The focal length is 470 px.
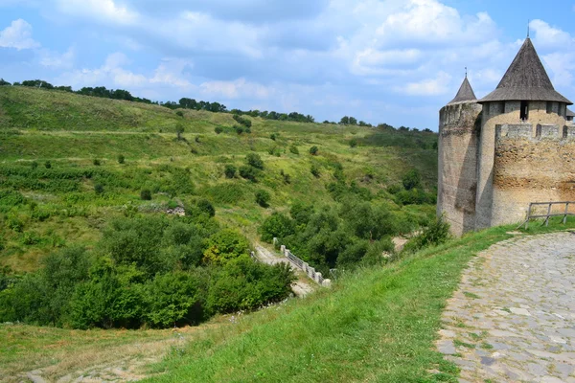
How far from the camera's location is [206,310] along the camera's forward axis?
804 inches

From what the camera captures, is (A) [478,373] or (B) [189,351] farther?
(B) [189,351]

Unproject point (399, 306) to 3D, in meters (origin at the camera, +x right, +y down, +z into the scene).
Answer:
(1.45, 1.50, 6.11)

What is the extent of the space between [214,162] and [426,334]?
47.8 m

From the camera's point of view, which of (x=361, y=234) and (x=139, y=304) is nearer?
(x=139, y=304)

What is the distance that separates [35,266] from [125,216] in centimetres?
740

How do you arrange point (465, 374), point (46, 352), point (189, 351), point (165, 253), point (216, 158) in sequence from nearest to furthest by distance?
1. point (465, 374)
2. point (189, 351)
3. point (46, 352)
4. point (165, 253)
5. point (216, 158)

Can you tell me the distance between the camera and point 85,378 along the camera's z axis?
8.08m

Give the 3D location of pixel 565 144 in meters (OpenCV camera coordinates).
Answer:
(8.41, -1.43, 14.24)

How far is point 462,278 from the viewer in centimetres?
759

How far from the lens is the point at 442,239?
14906 mm

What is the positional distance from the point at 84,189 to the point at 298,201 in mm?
21260

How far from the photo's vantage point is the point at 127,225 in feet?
87.6

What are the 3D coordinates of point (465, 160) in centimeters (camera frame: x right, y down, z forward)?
(676, -118, 1791)

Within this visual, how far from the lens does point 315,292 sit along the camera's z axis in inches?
382

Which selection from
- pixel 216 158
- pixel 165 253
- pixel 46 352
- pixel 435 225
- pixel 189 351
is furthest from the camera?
pixel 216 158

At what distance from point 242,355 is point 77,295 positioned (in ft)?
45.1

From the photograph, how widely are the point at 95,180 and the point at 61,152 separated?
8.59 meters

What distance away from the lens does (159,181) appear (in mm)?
43000

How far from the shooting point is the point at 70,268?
68.7 feet

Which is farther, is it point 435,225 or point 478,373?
point 435,225

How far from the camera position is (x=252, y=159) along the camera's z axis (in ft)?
175

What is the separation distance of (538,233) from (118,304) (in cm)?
1436
